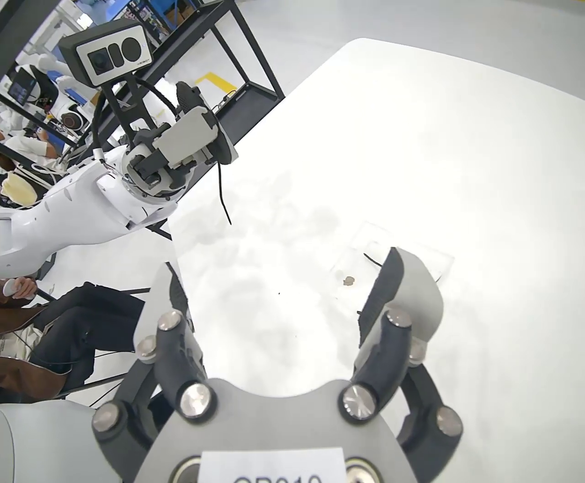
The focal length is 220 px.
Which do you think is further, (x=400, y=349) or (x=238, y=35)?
(x=238, y=35)

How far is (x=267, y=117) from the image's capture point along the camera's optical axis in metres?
0.495

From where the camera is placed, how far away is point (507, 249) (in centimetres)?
20.5

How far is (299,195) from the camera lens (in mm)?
361

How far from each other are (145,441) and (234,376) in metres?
0.266

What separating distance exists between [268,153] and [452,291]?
0.375 m

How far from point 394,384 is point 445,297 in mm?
199

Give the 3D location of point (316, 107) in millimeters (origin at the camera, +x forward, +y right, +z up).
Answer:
(430, 59, 247)

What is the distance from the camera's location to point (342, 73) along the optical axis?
17.41 inches

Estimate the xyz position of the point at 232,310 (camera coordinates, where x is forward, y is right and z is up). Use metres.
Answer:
(0.332, -0.082, -0.118)

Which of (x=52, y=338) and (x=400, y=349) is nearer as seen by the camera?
(x=400, y=349)

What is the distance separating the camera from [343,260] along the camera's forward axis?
282 millimetres

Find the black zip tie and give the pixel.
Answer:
(220,192)

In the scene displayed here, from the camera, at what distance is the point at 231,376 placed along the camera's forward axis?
289 mm

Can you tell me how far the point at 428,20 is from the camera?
129.9cm

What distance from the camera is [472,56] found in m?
1.052

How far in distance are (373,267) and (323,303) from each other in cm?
7.5

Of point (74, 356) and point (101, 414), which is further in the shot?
point (74, 356)
